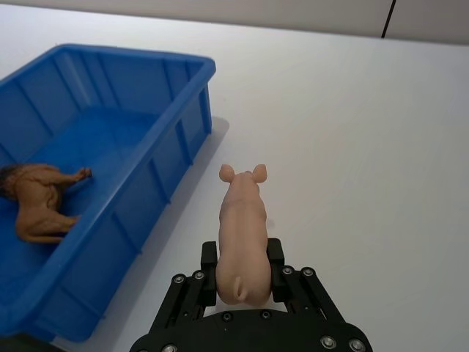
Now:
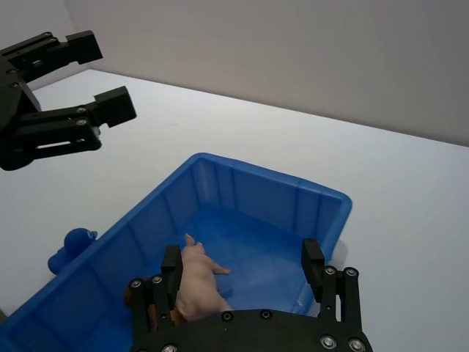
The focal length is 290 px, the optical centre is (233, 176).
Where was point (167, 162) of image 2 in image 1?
hidden
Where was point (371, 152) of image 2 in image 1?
[260, 47]
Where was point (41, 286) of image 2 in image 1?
out of view
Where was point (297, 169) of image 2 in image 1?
hidden
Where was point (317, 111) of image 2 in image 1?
[211, 20]
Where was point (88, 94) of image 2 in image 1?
out of view
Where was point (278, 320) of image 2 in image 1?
on the gripper
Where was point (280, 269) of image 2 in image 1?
hidden
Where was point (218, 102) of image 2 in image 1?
[107, 22]
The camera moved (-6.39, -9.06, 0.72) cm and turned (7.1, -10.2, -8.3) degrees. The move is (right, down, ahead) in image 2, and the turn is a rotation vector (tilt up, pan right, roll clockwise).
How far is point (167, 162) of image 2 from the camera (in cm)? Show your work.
In image 1: hidden, so can't triangulate
Depth by eye ≈ 44.8 cm
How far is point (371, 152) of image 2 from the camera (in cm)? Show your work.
In image 1: (260, 47)
Lens distortion: small
With the camera's turn undone = (260, 47) rotated by (-7.1, 10.2, 8.3) degrees = (327, 93)
Disparity in y = 93 − 152 = -59 px
Pixels from centre = 93 − 176 = -83 px
Depth = (focal length × move down − pixels from centre × move ahead) ÷ disparity = (290 × (-9.06) − (-83) × 0.72) ÷ (-59) = (-2627.4 − (-59.76)) ÷ (-59) = -2567.64 ÷ (-59) = 43.5 cm
